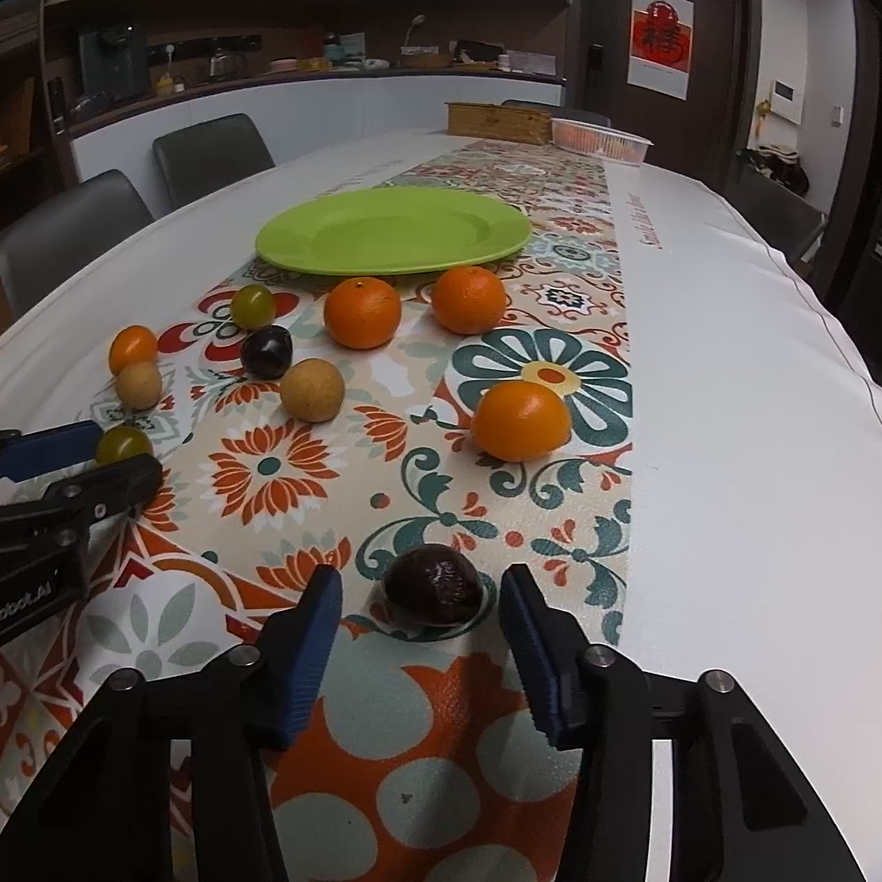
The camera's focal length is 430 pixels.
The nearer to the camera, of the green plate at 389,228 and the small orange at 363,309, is the small orange.
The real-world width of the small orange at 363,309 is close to 39mm.
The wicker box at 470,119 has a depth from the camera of 829mm.
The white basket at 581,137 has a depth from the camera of 744mm.
